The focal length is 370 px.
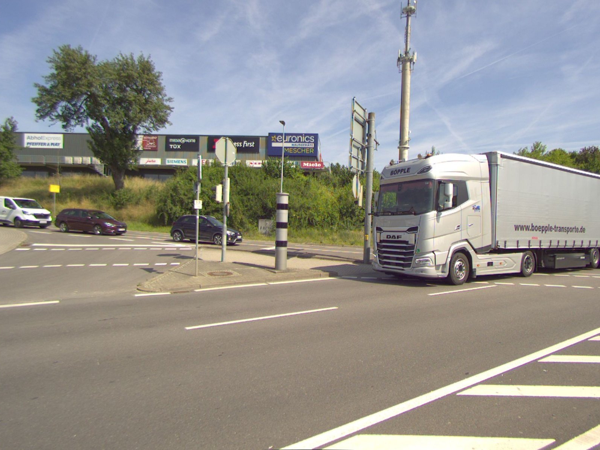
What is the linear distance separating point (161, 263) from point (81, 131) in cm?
5184

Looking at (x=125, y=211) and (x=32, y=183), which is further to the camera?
(x=32, y=183)

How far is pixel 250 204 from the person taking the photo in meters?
30.3

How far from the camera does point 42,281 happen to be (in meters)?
9.99

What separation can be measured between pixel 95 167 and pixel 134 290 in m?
48.6

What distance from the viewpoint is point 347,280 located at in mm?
10971

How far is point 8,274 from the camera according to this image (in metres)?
10.7

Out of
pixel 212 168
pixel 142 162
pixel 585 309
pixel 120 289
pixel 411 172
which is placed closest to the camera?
pixel 585 309

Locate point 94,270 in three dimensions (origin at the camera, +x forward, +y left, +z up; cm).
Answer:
(1176, 644, -138)

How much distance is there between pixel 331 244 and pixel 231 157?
12.6m

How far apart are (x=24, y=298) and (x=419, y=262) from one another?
9.90 metres

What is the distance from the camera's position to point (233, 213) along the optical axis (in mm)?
29119

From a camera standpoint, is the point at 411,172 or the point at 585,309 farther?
the point at 411,172

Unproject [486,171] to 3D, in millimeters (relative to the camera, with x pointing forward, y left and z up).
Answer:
(11538, -5919, 1610)

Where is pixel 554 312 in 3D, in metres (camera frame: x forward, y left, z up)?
(6.73, -4.75, -1.58)

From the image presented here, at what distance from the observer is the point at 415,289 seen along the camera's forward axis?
9.25 metres

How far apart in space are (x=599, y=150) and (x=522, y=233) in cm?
8760

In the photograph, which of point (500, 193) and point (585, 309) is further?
point (500, 193)

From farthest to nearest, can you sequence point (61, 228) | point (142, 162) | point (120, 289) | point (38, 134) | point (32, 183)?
point (38, 134)
point (142, 162)
point (32, 183)
point (61, 228)
point (120, 289)

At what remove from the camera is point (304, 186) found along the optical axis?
1309 inches

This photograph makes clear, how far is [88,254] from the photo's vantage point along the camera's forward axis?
14786mm

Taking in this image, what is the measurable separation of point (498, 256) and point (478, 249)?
3.79 feet

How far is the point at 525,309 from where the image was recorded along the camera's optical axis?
704 cm
